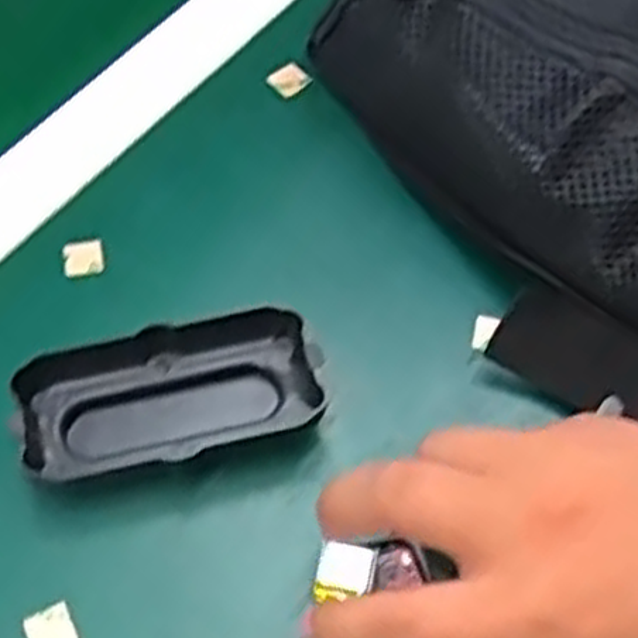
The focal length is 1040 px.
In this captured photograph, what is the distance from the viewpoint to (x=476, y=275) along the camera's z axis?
0.429 m

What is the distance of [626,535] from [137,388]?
187mm

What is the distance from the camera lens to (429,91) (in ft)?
1.376

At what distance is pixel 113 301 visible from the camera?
0.424 meters

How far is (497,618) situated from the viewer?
28.9 centimetres

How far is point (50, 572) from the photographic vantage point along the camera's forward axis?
36.0 cm

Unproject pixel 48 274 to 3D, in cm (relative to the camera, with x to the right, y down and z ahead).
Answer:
(-11.2, -1.8, 42.6)

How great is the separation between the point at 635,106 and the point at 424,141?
8.9 cm

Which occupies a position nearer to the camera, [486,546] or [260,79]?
[486,546]

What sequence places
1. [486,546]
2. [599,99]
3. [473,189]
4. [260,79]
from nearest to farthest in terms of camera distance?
[486,546]
[599,99]
[473,189]
[260,79]

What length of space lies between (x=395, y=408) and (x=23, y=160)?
0.203 m

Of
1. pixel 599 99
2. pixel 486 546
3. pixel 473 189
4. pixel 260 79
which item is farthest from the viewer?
pixel 260 79

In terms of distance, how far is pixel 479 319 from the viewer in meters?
0.417

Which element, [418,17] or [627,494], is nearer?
[627,494]

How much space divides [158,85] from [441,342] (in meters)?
0.184

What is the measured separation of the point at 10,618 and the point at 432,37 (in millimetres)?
270

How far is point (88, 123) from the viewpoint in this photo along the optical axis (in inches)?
18.78

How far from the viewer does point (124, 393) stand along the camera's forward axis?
0.392 m

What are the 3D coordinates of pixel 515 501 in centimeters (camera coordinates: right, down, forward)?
(5.8, 5.4, 30.5)

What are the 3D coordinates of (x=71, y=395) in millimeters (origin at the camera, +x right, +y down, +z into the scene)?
(-94, 29, 388)

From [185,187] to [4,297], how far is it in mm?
94

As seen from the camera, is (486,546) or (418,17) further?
(418,17)

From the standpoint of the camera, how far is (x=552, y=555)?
29.3 cm
